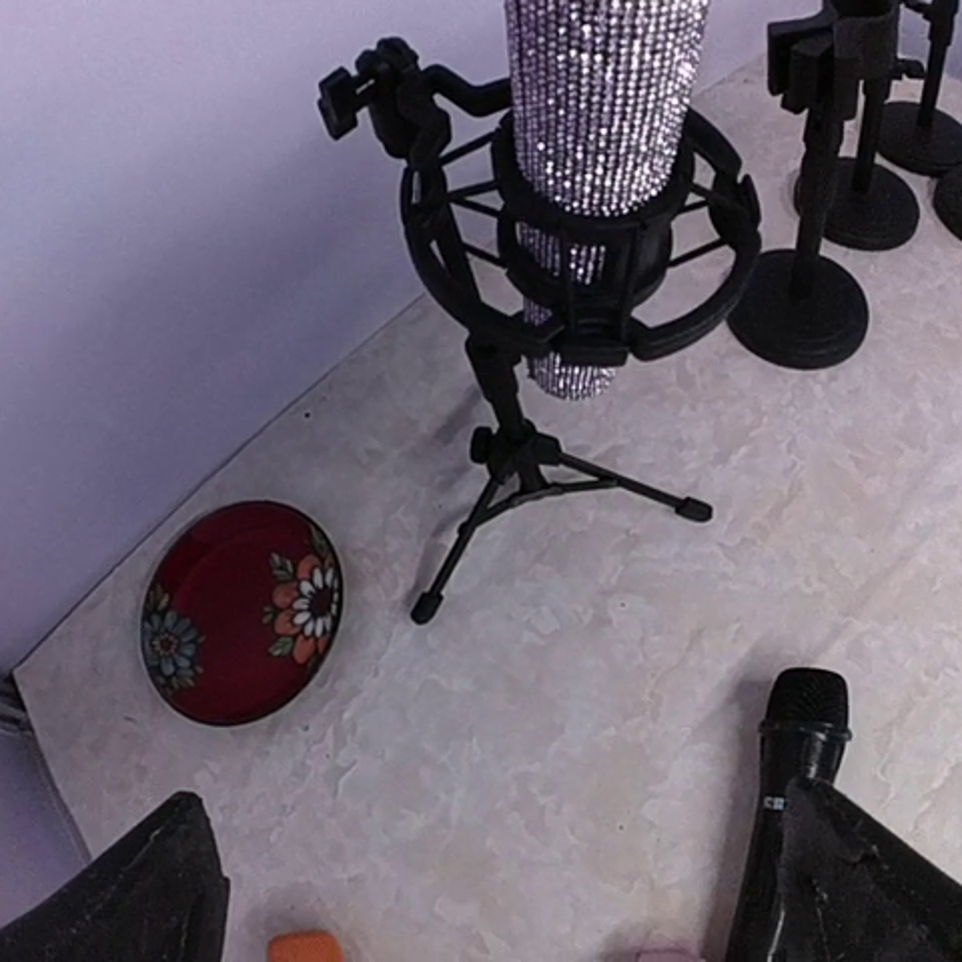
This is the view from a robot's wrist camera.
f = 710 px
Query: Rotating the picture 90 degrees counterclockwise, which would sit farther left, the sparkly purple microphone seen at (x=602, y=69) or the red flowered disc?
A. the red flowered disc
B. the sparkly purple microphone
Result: B
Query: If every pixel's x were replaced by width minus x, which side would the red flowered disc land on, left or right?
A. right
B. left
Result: A
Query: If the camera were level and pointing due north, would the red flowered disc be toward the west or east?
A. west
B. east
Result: A
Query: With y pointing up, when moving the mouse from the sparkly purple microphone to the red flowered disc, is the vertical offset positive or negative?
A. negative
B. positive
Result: A
